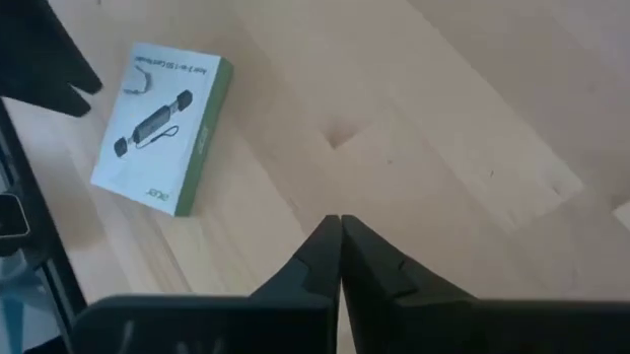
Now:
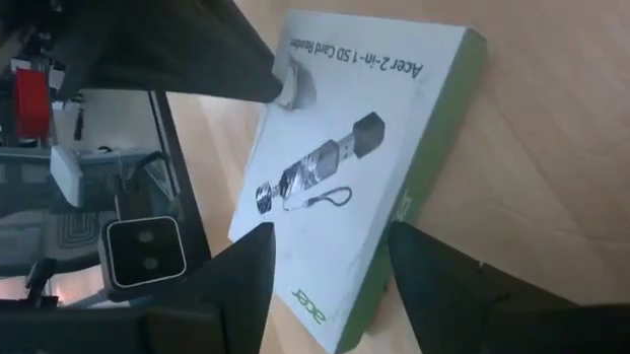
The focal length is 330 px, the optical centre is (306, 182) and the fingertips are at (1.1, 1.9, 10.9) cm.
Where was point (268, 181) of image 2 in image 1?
[123, 136]
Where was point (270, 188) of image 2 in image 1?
[125, 140]
